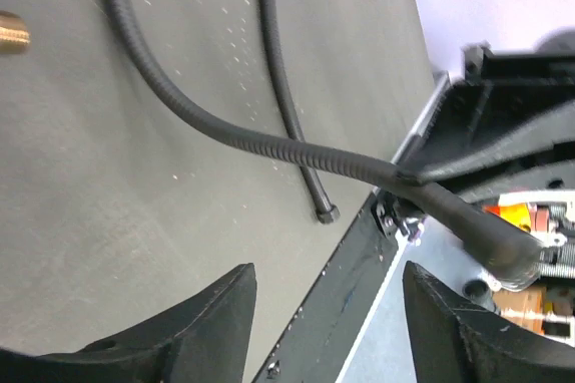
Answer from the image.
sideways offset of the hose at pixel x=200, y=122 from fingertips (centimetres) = 7.9 left
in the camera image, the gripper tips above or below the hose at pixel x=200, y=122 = below
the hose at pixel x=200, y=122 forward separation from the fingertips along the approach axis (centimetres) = 11.9
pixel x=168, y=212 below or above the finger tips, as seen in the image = above
